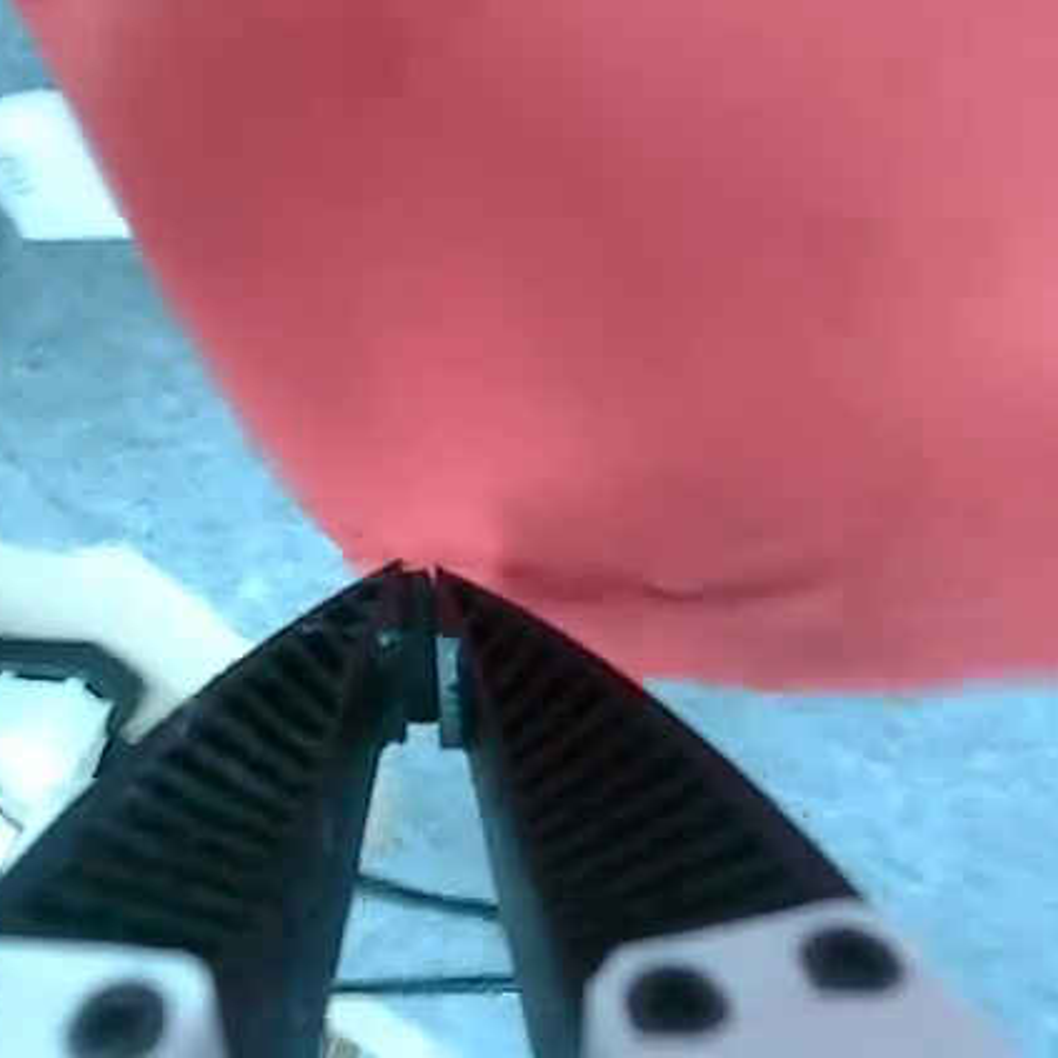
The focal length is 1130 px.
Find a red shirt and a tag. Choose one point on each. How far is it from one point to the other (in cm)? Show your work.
Red shirt: at (776, 263), depth ≈ 13.3 cm
Tag: at (26, 143), depth ≈ 14.1 cm
Offset in the image plane ≈ 9.2 cm
Depth offset = 14.1 - 13.3 = 0.8 cm
Total distance = √(offset in the image plane² + depth offset²) = √(9.2² + 0.8²) = 9.2 cm
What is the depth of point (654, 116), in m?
0.124
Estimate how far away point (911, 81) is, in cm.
11.6
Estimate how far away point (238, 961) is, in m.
0.080
